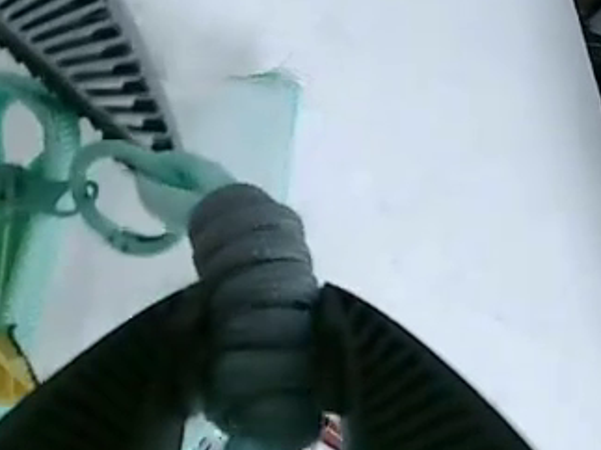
Prompt: The point at x=220, y=296: how much farther than the point at x=376, y=404?
Response: About 2.2 cm

Prompt: What is the depth value of the point at x=185, y=372?
Response: About 11.4 cm

Prompt: Tell me which of the point at x=393, y=436 and the point at x=77, y=101 sits nearer to the lens.
Response: The point at x=393, y=436

Prompt: distance from camera to the point at x=265, y=246?
Response: About 13.0 cm

